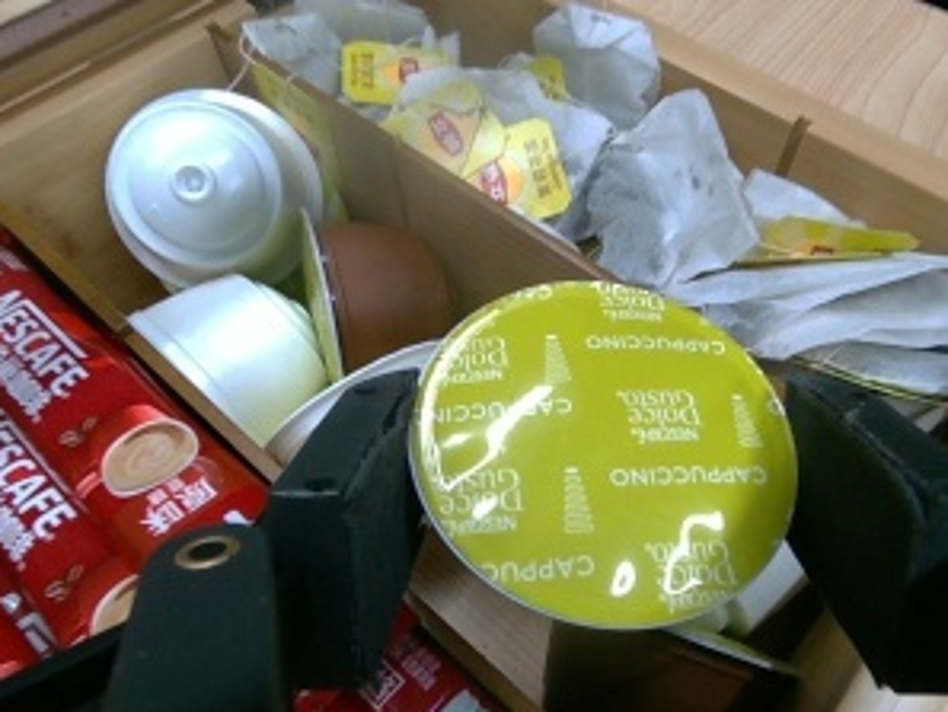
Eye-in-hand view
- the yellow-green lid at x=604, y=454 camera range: 8.0 cm.
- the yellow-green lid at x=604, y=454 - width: 4.6 cm.
